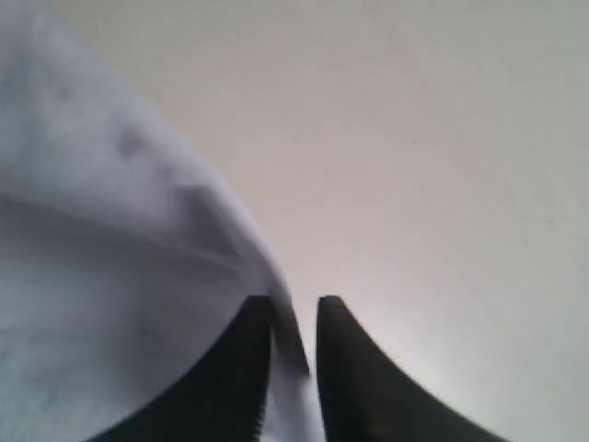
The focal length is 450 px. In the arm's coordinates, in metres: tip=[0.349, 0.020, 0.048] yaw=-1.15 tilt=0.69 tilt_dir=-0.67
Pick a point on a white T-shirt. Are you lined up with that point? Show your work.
White T-shirt: at (101, 275)
Going straight down, the gripper lands at: (176, 272)
Error right in the picture ≈ -0.028 m
Error up in the picture ≈ 0.001 m
Picture right, in the arm's axes = (cos(yaw), sin(yaw)) = (cos(-1.15), sin(-1.15)) = (0.408, -0.913)
Picture up, in the arm's axes = (-sin(yaw), cos(yaw)) = (0.913, 0.408)
Move = error right × picture right + error up × picture up = -0.028 × (0.408, -0.913) + 0.001 × (0.913, 0.408) = (-0.011, 0.026) m
Goal = tip + move = (0.349, 0.020) + (-0.011, 0.026) = (0.338, 0.046) m
Distance to move = √((-0.011)² + 0.026²) = 0.028 m
Lined up (within 0.02 m)? 0.028 ≥ 0.02, so no
